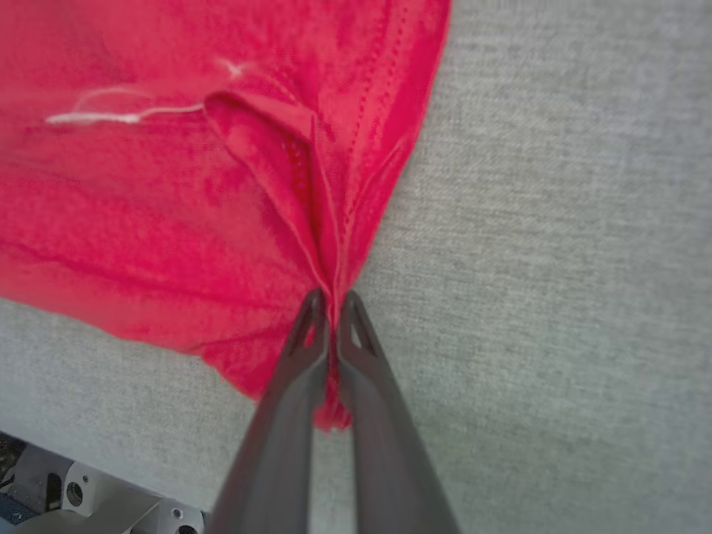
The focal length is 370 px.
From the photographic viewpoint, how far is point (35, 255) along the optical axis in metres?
0.111

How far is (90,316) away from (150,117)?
6.8cm

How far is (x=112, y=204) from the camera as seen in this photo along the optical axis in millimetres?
104

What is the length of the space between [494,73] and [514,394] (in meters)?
0.080

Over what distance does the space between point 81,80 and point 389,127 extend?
9.3 centimetres

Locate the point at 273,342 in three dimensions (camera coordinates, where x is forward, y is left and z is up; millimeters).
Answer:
(103, 24, -22)

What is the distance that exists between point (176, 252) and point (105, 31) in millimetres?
67

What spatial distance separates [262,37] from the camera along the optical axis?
3.58 inches

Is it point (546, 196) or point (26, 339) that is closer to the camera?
point (546, 196)

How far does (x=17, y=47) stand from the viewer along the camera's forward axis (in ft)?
0.329

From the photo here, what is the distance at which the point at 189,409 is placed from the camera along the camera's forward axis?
0.117 meters

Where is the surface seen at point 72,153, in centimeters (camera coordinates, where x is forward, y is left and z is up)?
(10.2, 8.7, 3.5)

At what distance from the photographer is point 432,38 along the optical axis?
0.285 feet

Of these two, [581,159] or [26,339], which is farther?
[26,339]

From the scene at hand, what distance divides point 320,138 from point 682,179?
83 millimetres

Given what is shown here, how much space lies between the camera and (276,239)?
9.8 cm

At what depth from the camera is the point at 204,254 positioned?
0.336ft

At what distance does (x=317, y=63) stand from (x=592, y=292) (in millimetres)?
87

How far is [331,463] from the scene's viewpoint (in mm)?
111

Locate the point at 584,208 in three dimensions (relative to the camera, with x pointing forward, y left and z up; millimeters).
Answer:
(90, -53, 14)

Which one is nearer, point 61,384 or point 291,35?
point 291,35
